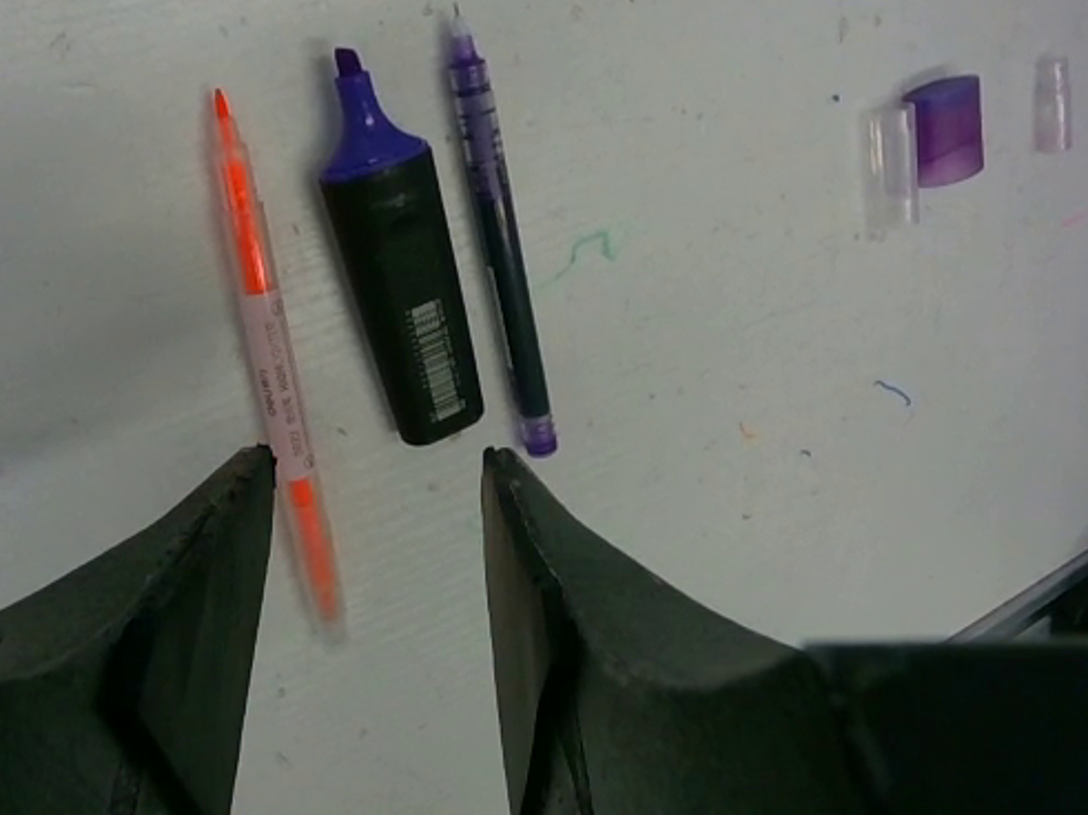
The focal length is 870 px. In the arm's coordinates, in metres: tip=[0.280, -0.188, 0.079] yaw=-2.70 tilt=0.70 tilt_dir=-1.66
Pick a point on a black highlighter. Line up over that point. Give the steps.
Black highlighter: at (382, 176)
Where the gripper would land: (291, 354)
Gap right in the image ≈ 0.020 m
Gap up in the image ≈ 0.042 m
Image right, in the arm's axes = (cos(yaw), sin(yaw)) = (cos(-2.70), sin(-2.70)) = (-0.904, -0.427)
Image up, in the arm's axes = (-sin(yaw), cos(yaw)) = (0.427, -0.904)
Move = gap right × image right + gap up × image up = 0.020 × (-0.904, -0.427) + 0.042 × (0.427, -0.904) = (0.000, -0.047) m
Target = tip + move = (0.280, -0.188) + (0.000, -0.047) = (0.280, -0.235) m
Distance to move = √(0.000² + (-0.047)²) = 0.047 m
Lined up before moving (within 0.02 m)? 0.047 ≥ 0.02, so no
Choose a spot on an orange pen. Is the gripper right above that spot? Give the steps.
Orange pen: at (262, 308)
Where the gripper would land: (291, 354)
Gap right in the image ≈ -0.007 m
Gap up in the image ≈ 0.012 m
Image right, in the arm's axes = (cos(yaw), sin(yaw)) = (cos(-2.70), sin(-2.70)) = (-0.904, -0.427)
Image up, in the arm's axes = (-sin(yaw), cos(yaw)) = (0.427, -0.904)
Move = gap right × image right + gap up × image up = -0.007 × (-0.904, -0.427) + 0.012 × (0.427, -0.904) = (0.011, -0.008) m
Target = tip + move = (0.280, -0.188) + (0.011, -0.008) = (0.291, -0.196) m
Distance to move = √(0.011² + (-0.008)²) = 0.014 m
Lined up (within 0.02 m)? 0.014 < 0.02, so yes
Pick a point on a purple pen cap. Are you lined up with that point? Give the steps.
Purple pen cap: at (947, 102)
Where the gripper would land: (291, 354)
Gap right in the image ≈ 0.216 m
Gap up in the image ≈ 0.061 m
Image right, in the arm's axes = (cos(yaw), sin(yaw)) = (cos(-2.70), sin(-2.70)) = (-0.904, -0.427)
Image up, in the arm's axes = (-sin(yaw), cos(yaw)) = (0.427, -0.904)
Move = gap right × image right + gap up × image up = 0.216 × (-0.904, -0.427) + 0.061 × (0.427, -0.904) = (-0.169, -0.147) m
Target = tip + move = (0.280, -0.188) + (-0.169, -0.147) = (0.111, -0.335) m
Distance to move = √((-0.169)² + (-0.147)²) = 0.224 m
Lined up (within 0.02 m)? 0.224 ≥ 0.02, so no
